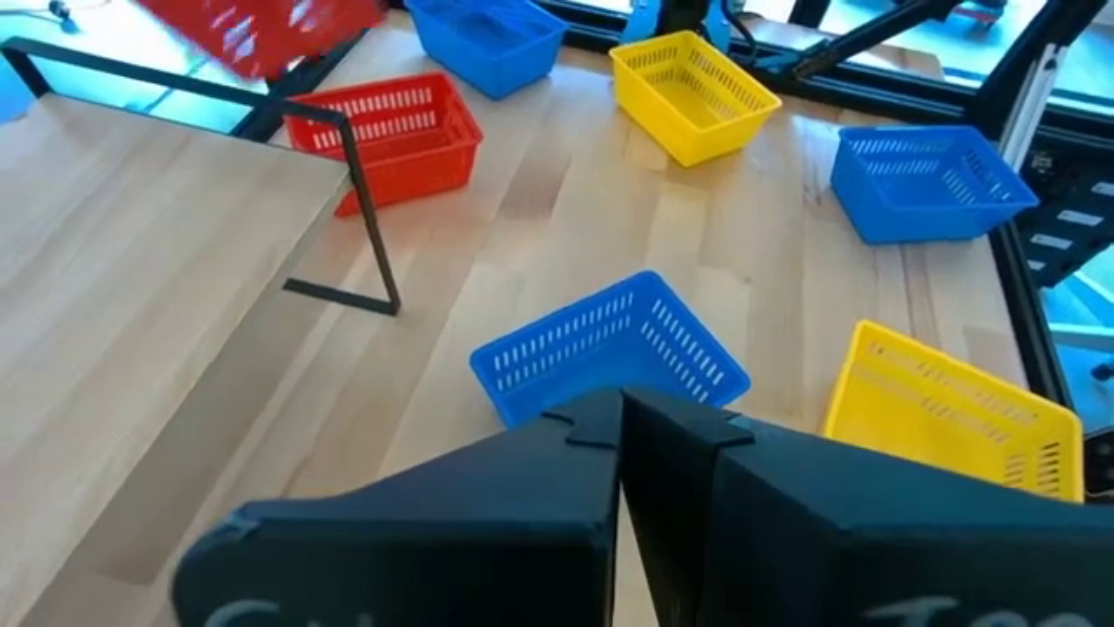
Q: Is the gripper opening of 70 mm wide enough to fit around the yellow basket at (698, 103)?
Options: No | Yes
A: No
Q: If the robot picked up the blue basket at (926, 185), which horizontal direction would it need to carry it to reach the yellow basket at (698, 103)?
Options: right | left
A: left
